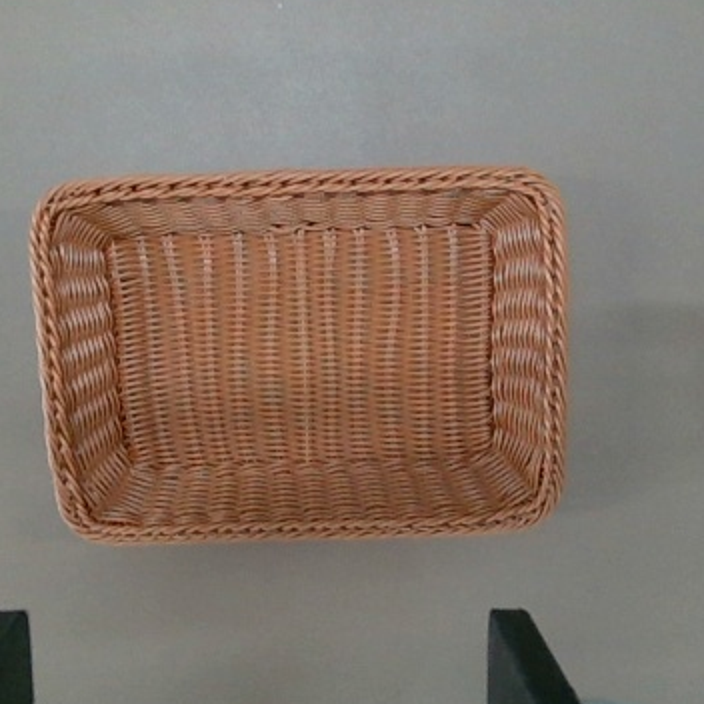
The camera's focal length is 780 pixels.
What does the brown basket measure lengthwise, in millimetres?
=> 338 mm
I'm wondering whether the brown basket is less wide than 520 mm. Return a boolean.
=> true
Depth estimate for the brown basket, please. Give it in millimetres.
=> 564 mm
